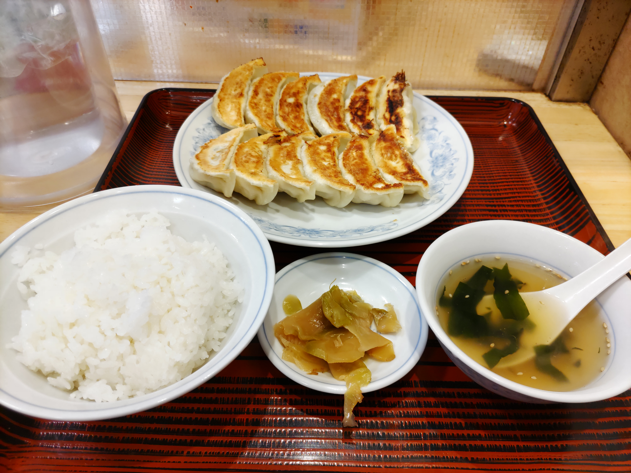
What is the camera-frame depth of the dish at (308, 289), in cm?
28.5
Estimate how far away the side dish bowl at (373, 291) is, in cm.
28.5
